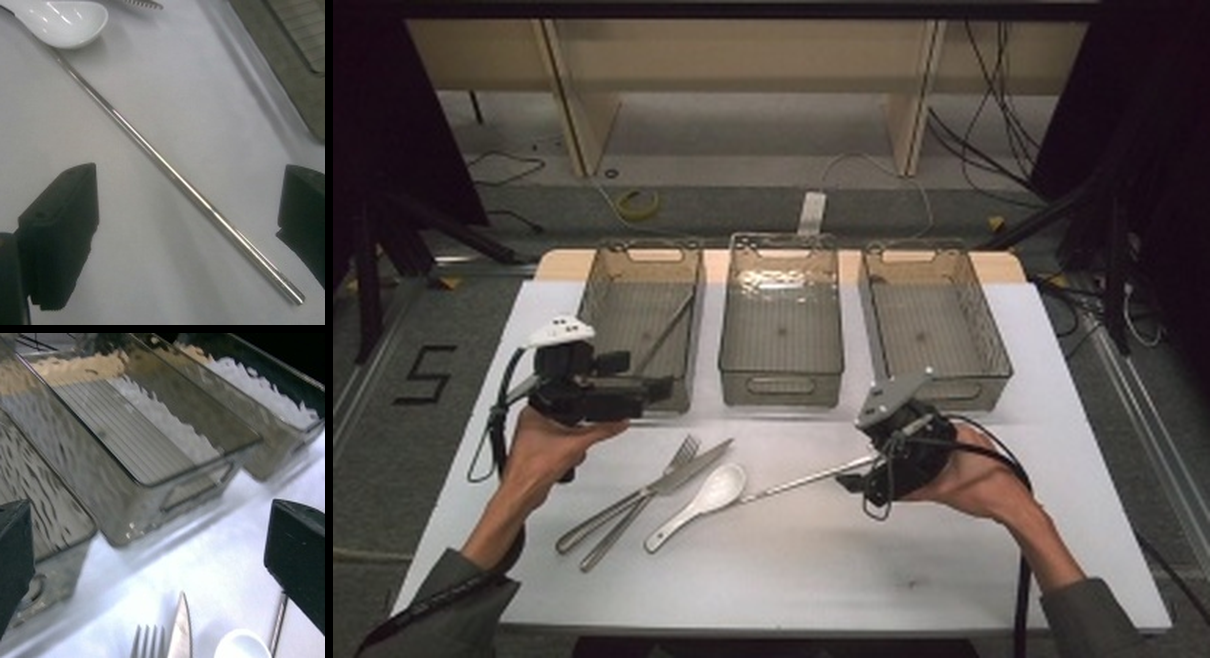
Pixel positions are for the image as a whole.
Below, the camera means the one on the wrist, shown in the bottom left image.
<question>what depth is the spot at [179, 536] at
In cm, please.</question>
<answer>29 cm</answer>
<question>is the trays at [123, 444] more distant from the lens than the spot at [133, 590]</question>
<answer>yes</answer>
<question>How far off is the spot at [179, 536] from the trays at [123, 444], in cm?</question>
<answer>12 cm</answer>
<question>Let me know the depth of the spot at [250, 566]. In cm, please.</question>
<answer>29 cm</answer>
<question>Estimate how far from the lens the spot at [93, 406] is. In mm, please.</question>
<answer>375 mm</answer>
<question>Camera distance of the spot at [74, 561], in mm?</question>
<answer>174 mm</answer>
